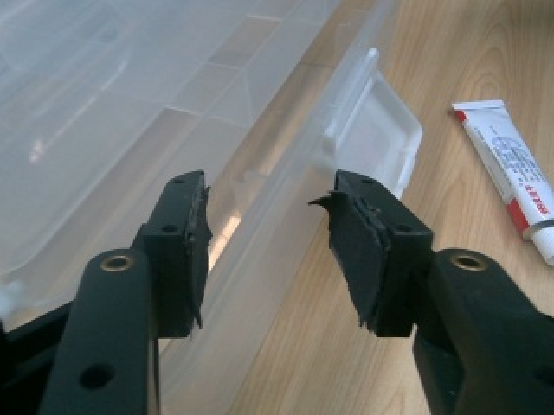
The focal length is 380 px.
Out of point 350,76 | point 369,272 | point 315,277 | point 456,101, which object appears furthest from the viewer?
point 456,101

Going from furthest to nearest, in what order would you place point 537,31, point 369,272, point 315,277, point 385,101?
1. point 537,31
2. point 315,277
3. point 385,101
4. point 369,272

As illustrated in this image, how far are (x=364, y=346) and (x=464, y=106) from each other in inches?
7.53

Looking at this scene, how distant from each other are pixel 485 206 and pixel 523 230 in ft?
0.091

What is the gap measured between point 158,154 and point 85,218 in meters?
0.073

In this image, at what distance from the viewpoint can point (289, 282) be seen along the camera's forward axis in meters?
0.216

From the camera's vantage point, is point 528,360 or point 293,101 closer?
point 528,360

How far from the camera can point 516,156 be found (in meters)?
0.242

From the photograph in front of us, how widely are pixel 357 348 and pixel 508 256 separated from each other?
0.101 m

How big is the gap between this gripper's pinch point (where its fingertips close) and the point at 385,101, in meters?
0.111

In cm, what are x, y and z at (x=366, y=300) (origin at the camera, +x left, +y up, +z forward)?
(-2.0, -2.1, 8.8)

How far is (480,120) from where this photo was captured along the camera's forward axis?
0.271 m

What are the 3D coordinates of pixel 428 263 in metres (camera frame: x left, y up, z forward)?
(-0.031, -0.012, 0.081)

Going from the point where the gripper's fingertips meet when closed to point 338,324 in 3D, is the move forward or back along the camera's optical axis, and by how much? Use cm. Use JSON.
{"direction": "forward", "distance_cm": 9.3}

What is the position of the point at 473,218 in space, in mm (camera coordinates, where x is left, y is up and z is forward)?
(-117, -7, 237)

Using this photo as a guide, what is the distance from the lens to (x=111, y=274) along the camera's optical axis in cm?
6.8

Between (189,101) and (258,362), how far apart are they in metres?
0.224

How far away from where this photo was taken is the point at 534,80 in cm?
30.8

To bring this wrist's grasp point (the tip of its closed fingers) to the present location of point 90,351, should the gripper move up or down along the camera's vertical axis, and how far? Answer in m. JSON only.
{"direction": "down", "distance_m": 0.019}

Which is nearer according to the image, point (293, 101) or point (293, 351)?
point (293, 351)

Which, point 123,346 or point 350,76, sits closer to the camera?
point 123,346

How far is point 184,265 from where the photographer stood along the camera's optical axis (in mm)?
78

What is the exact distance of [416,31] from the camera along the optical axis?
0.367 meters

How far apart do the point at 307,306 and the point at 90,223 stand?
0.522 ft

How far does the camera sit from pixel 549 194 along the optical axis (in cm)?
22.1

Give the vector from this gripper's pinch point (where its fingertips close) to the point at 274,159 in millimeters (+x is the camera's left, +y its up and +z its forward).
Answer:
(2, 37, 168)

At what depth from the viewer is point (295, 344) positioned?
200 millimetres
